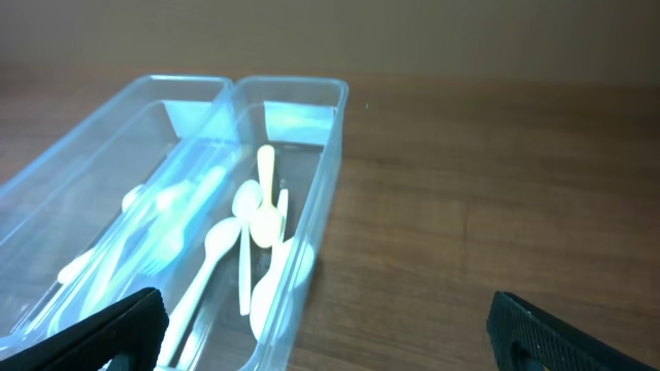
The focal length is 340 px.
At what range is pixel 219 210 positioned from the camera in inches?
14.59

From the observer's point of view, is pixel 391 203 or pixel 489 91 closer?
pixel 391 203

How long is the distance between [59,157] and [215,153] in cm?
14.9

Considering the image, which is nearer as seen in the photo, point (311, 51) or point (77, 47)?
point (311, 51)

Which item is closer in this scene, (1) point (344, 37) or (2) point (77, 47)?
(1) point (344, 37)

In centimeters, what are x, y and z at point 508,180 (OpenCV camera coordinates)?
(20.9, -0.4, 38.1)

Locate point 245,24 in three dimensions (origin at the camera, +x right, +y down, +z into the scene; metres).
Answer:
(-0.137, -0.272, 0.564)

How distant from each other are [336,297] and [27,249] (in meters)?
0.289

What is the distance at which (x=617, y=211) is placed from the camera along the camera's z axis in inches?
13.45

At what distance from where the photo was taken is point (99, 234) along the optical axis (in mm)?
367

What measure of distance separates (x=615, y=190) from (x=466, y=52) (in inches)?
11.17

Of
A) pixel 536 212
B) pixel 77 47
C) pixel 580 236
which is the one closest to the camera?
pixel 580 236

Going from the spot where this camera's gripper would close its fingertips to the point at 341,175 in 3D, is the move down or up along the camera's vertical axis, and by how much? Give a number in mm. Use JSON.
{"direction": "up", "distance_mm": 46}

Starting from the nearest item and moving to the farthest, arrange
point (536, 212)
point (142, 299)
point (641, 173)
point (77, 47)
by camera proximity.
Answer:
point (142, 299) < point (536, 212) < point (641, 173) < point (77, 47)

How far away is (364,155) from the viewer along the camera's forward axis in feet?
1.402

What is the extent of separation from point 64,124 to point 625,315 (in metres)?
0.735

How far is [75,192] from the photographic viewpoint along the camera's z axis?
1.115 ft

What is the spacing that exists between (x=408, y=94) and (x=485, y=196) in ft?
0.740

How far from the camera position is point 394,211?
1.177 feet

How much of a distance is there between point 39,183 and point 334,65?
447 mm

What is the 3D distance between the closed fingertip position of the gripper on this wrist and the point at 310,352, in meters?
0.194

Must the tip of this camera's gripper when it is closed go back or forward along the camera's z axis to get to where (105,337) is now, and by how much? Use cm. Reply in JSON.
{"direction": "back", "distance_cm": 2.4}

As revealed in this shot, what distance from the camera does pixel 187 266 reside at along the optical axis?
1.055 ft

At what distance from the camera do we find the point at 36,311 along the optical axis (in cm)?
30.0

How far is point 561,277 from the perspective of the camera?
0.964ft

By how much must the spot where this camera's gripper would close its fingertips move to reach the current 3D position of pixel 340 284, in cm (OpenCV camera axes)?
(1.3, 5.6, 20.8)

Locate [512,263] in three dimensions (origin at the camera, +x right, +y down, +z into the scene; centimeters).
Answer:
(17.1, 7.3, 30.7)
